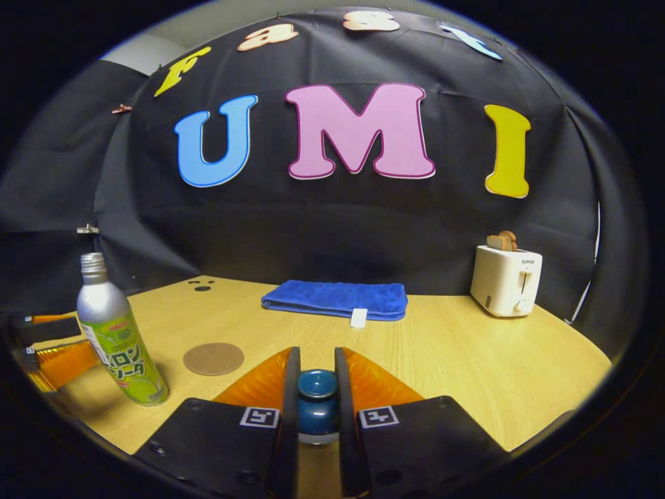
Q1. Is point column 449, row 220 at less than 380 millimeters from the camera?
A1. No

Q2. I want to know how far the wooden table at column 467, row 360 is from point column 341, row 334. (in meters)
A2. Approx. 0.238 meters

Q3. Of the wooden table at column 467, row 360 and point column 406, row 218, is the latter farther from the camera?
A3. Yes

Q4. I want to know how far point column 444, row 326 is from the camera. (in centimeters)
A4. Approx. 40.3 centimeters

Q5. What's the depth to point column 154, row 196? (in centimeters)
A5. Approx. 65.3 centimeters

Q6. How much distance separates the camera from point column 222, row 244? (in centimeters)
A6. Approx. 67.9 centimeters

